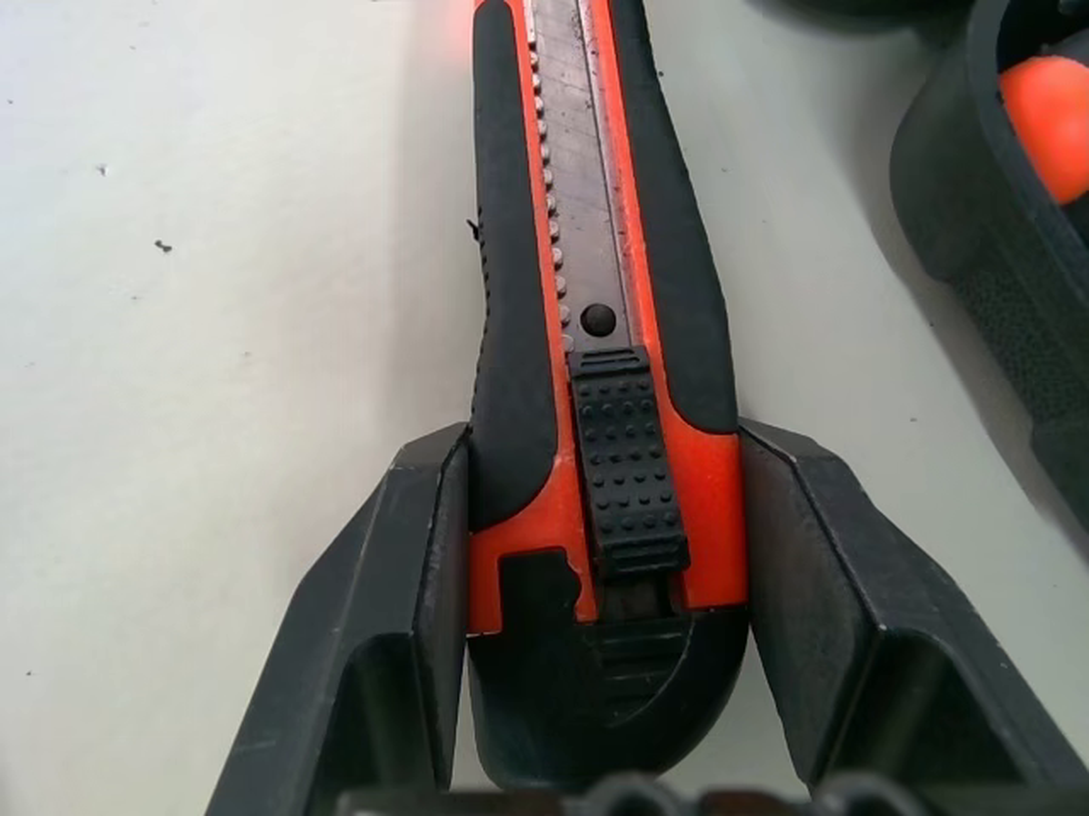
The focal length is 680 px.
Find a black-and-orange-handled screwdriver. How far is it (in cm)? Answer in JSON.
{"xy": [610, 621], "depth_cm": 8.3}
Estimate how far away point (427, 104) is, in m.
0.12
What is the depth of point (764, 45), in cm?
13.0
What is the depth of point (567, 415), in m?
0.09
